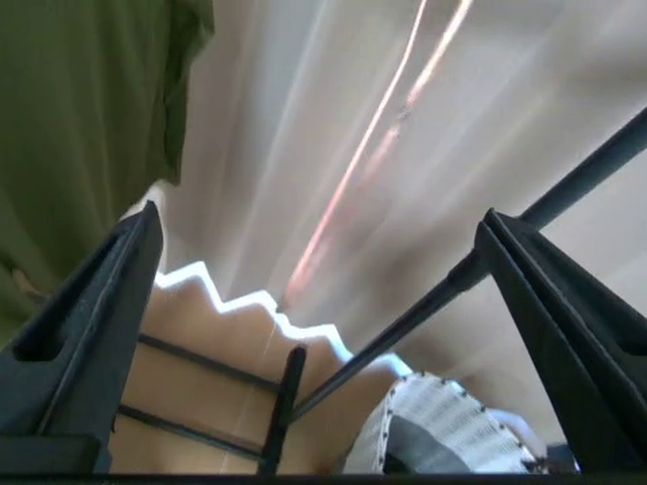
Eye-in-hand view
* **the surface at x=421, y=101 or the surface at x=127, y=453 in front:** the surface at x=421, y=101
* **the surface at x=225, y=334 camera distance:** 103.2 centimeters
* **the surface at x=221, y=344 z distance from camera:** 101.6 centimeters
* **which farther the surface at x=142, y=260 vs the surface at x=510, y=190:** the surface at x=510, y=190
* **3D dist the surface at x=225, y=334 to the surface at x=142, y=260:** 92.6 centimeters
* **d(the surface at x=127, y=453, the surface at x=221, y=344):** 29.6 centimeters
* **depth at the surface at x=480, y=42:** 52.0 centimeters
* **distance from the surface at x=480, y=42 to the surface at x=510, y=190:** 26.3 centimeters
